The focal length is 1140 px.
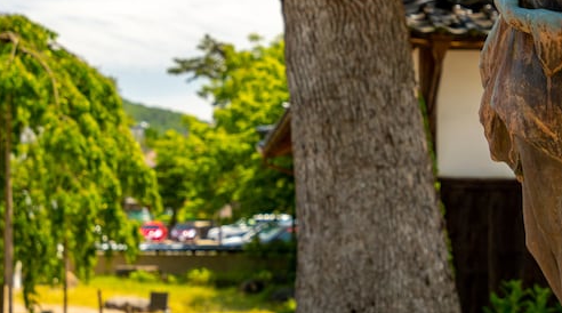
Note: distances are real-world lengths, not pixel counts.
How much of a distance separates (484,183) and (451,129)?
647 millimetres

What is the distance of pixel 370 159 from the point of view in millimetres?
9572

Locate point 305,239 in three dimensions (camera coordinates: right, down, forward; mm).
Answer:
(211, 706, 9784)

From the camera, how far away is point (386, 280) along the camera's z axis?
31.1 ft

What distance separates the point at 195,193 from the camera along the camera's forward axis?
1325 inches

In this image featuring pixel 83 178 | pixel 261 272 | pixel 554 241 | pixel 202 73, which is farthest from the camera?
pixel 202 73

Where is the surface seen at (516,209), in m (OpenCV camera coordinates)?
(2.44, 0.55, 11.78)

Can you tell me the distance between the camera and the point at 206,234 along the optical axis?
58.5 metres

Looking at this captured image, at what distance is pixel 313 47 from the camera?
9701 mm

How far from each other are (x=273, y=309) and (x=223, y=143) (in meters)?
7.38

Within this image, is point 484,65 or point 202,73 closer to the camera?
point 484,65

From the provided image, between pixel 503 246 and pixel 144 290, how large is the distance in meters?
18.4

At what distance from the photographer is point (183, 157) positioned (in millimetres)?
38176

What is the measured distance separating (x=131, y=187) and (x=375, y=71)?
785 centimetres

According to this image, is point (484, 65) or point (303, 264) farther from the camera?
point (303, 264)

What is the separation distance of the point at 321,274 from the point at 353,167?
0.94 meters

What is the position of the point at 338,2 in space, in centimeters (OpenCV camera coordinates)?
(49, -131, 964)

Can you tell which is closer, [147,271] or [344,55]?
[344,55]

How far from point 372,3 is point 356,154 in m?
1.31

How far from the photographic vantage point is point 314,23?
381 inches

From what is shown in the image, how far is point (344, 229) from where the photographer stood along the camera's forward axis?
31.4 feet

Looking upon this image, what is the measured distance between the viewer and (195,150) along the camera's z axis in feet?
111

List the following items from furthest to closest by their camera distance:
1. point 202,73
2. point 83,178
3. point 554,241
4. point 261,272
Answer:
point 202,73
point 261,272
point 83,178
point 554,241
